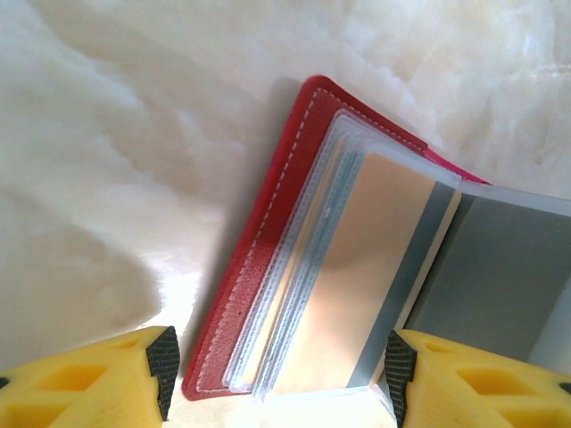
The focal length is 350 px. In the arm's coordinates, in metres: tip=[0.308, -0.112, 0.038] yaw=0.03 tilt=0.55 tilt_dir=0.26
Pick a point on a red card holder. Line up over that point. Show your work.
Red card holder: at (259, 267)
Spot straight below the gripper: (251, 310)
Offset right in the picture ≈ 0.003 m
Offset up in the picture ≈ 0.014 m
Picture right, in the arm's axes = (cos(yaw), sin(yaw)) = (cos(0.03), sin(0.03)) = (1.000, 0.030)
Picture up, in the arm's axes = (-sin(yaw), cos(yaw)) = (-0.030, 1.000)
Move = offset right · picture right + offset up · picture up = 0.003 · (1.000, 0.030) + 0.014 · (-0.030, 1.000) = (0.003, 0.014) m
Target = tip + move = (0.308, -0.112) + (0.003, 0.014) = (0.311, -0.098) m
Distance to move = √(0.003² + 0.014²) = 0.014 m
Lined up before moving (within 0.02 m)? 0.014 < 0.02, so yes
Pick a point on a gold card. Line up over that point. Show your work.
Gold card: at (357, 275)
Spot straight below the gripper: (251, 310)
Offset right in the picture ≈ 0.037 m
Offset up in the picture ≈ 0.006 m
Picture right, in the arm's axes = (cos(yaw), sin(yaw)) = (cos(0.03), sin(0.03)) = (1.000, 0.030)
Picture up, in the arm's axes = (-sin(yaw), cos(yaw)) = (-0.030, 1.000)
Move = offset right · picture right + offset up · picture up = 0.037 · (1.000, 0.030) + 0.006 · (-0.030, 1.000) = (0.037, 0.007) m
Target = tip + move = (0.308, -0.112) + (0.037, 0.007) = (0.345, -0.105) m
Distance to move = √(0.037² + 0.007²) = 0.038 m
Lined up before moving (within 0.02 m)? 0.038 ≥ 0.02, so no
